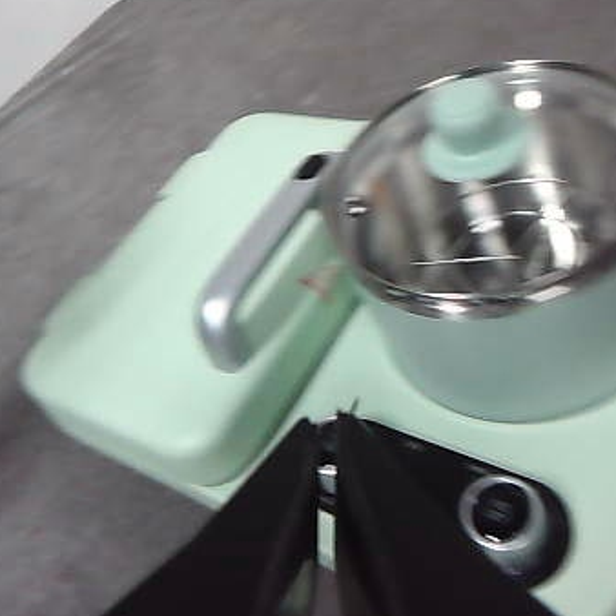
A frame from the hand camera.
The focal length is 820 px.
How far does the TCP still need to travel forward to reach the level of the steamer at (527, 314), in millimetres? No need to be exact. Just the number.

192

is the steamer at (527, 314) more right than the gripper fingers
Write 1 for yes and 0 for no.

1

